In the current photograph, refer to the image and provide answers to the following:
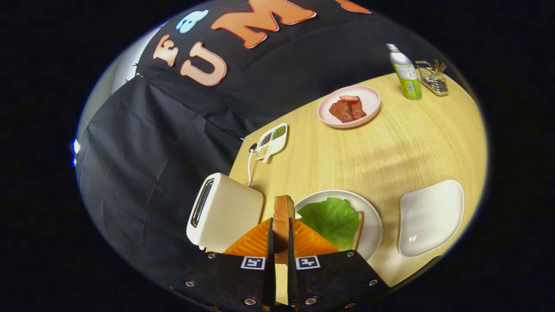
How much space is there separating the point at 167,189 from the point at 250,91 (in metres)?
0.873

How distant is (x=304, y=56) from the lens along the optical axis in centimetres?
42.0

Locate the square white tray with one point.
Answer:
[429, 216]

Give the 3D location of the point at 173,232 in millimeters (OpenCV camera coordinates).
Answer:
(-716, 535, 614)

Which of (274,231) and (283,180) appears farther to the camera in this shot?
(283,180)

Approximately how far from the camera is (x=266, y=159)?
1.630 feet

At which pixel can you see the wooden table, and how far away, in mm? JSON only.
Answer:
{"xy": [347, 156], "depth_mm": 305}

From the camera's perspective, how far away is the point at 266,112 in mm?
806

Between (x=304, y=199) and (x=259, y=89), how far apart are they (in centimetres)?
66.0

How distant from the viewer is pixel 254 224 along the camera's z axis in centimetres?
34.2

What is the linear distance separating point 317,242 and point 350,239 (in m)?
0.142

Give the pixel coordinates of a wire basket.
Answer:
[433, 78]

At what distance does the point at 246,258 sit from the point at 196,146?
108.3 cm

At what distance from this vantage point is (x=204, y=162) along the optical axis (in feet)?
3.192

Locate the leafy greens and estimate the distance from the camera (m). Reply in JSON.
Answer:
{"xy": [331, 219], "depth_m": 0.222}

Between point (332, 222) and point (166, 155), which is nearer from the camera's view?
point (332, 222)

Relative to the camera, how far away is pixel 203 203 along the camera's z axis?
0.289 m

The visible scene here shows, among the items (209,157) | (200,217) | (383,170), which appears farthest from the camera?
(209,157)

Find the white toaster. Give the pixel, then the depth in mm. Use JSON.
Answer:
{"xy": [223, 212], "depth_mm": 288}

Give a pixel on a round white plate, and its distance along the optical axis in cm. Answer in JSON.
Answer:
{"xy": [371, 227], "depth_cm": 16.9}

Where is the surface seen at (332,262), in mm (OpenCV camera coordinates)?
(29, 66, 57)

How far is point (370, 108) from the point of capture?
31.1cm

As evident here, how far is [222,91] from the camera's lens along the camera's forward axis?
70.2 cm
